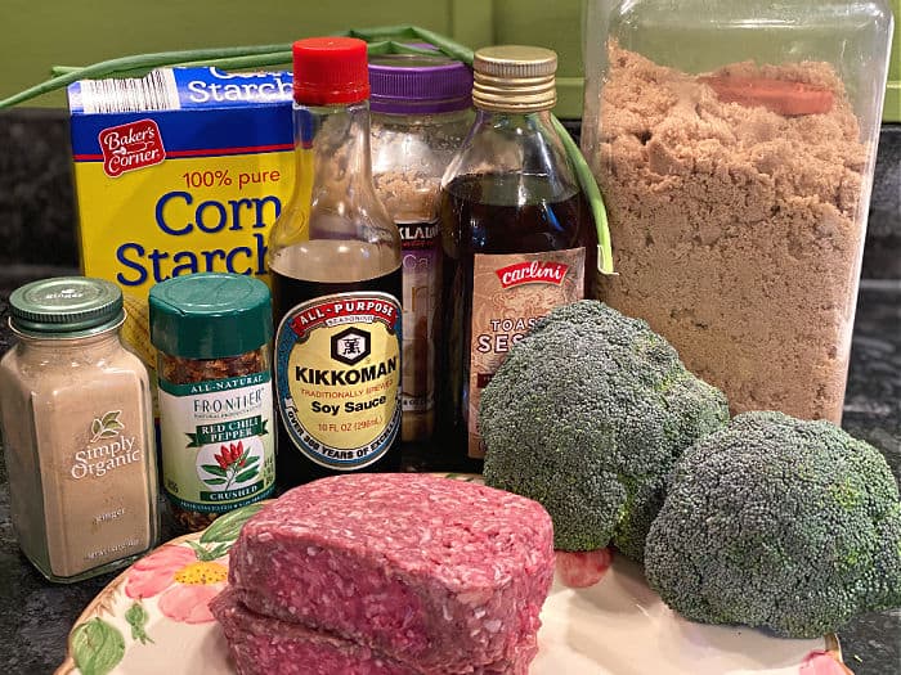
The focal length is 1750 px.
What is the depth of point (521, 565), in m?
0.661
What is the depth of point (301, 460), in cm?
78.0
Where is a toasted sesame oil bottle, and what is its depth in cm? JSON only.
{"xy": [506, 235], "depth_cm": 76.9}
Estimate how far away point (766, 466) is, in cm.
70.8
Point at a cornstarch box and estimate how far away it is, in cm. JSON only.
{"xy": [179, 174], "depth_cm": 77.1}
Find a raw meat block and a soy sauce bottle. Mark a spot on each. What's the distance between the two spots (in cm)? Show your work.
Raw meat block: at (402, 566), depth ≈ 64.8 cm
Soy sauce bottle: at (334, 280), depth ≈ 76.0 cm
Difference across the image ≈ 11.4 cm
Depth difference = 76.0 − 64.8 = 11.2 cm
Straight-line distance = √(difference across the image² + depth difference²) = √(11.4² + 11.2²) = 16.0 cm
